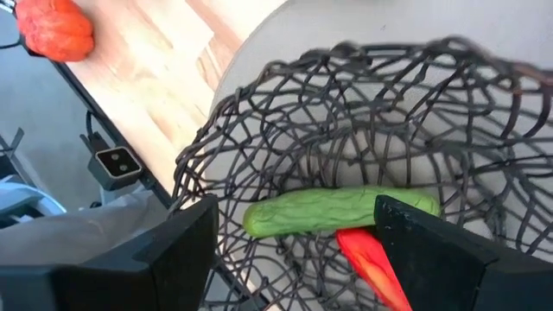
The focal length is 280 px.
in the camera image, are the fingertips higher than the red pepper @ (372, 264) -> Yes.
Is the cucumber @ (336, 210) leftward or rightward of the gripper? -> Right.
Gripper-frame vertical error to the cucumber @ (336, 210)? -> Down by 65 mm.
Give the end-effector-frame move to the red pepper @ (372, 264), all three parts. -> Right by 75 mm, down by 116 mm and forward by 98 mm.
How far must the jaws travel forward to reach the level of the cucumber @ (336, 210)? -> Approximately 105 mm.
